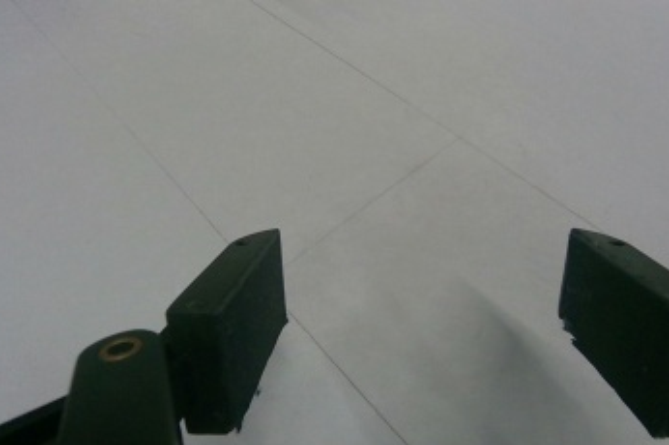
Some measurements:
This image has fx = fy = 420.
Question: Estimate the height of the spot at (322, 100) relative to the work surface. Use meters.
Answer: 0.000 meters.

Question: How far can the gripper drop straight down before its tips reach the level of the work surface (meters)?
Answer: 0.020 meters.

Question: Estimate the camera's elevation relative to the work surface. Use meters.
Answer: 0.117 meters.

